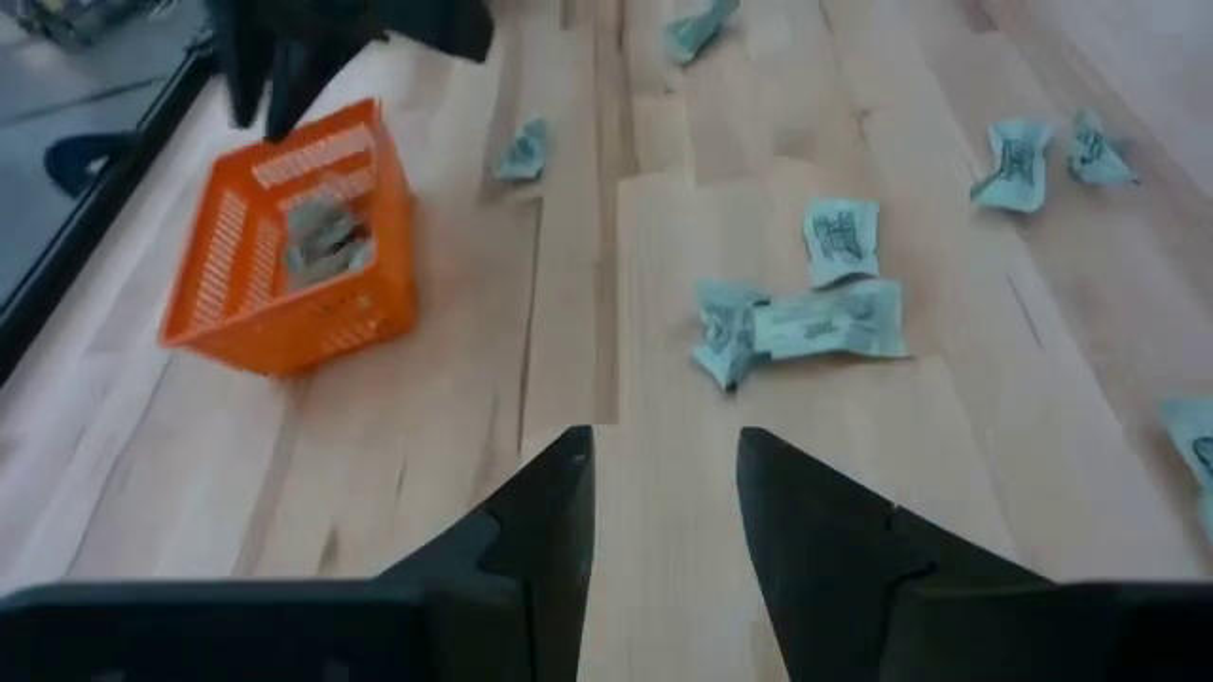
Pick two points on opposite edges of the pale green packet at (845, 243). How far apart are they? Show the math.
Actual size ≈ 3.0 cm
Endpoints: (806, 243), (876, 243)
Size in the image = 876 - 806 = 70 px
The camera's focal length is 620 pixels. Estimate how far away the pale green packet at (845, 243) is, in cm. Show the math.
Distance from the camera = focal length * actual size / size in the image = 620 * 3.0 / 70 = 26.6 cm
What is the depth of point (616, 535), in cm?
23.1
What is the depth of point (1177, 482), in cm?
19.3
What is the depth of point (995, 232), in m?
0.263
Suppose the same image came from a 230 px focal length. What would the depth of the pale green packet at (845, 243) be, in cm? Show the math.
Distance from the camera = focal length * actual size / size in the image = 230 * 3.0 / 70 = 9.9 cm
